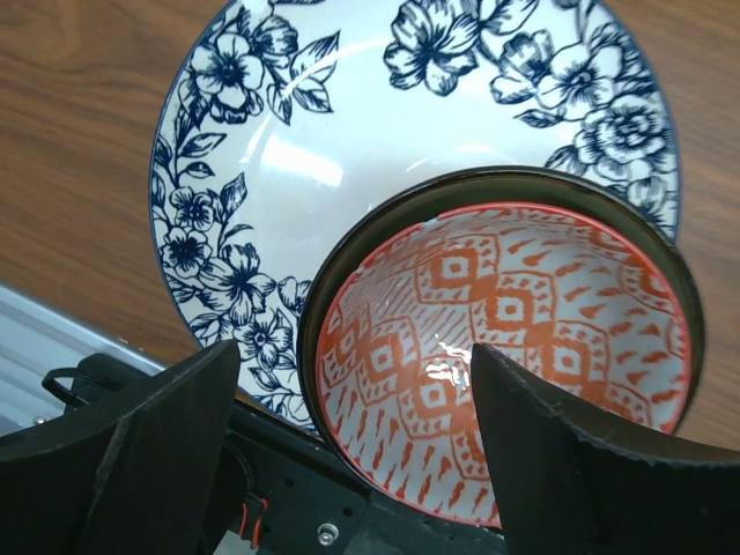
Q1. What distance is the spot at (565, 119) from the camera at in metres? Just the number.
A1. 0.178

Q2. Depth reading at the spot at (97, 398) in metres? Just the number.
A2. 0.283

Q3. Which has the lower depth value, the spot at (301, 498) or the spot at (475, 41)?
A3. spot at (475, 41)

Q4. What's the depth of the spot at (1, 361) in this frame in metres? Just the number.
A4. 0.298

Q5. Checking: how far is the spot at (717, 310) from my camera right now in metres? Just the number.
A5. 0.228

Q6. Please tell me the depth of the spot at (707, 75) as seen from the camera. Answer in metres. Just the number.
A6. 0.205

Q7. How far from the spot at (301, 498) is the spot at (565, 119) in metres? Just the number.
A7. 0.254

